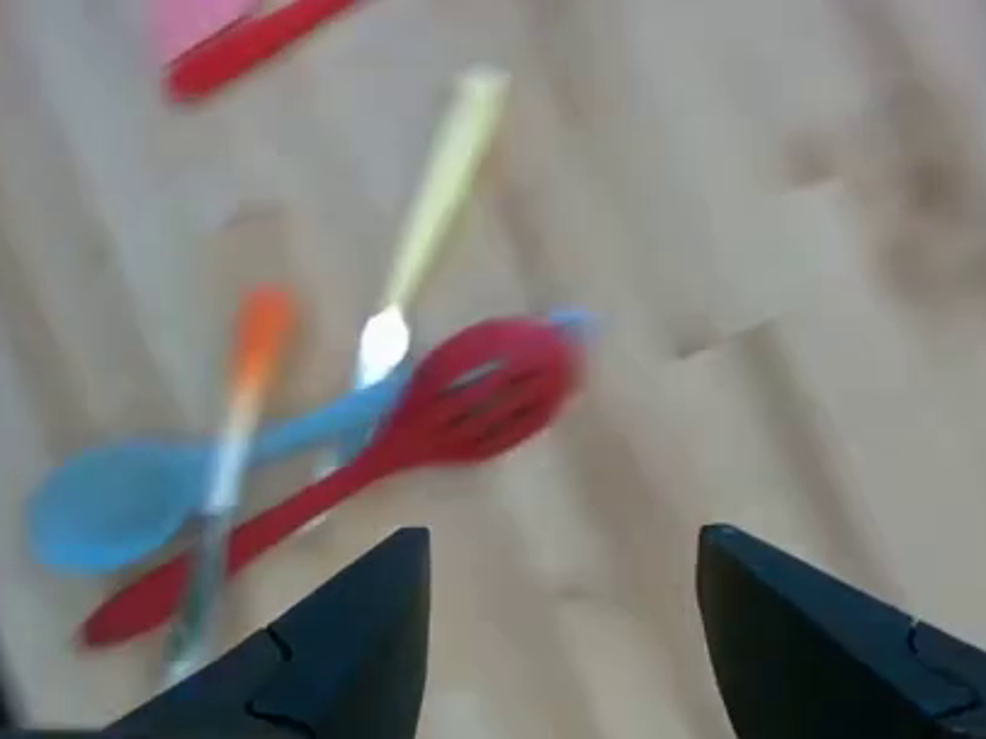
In image pixels, stepping by dx = x of the blue spoon seen at (108, 509) minus x of the red spoon seen at (486, 392) moves you which way, right or left?
left
Scanning the image column by column from right to left, which do you reach first, the red spoon seen at (486, 392) or the blue spoon seen at (108, 509)?
the red spoon
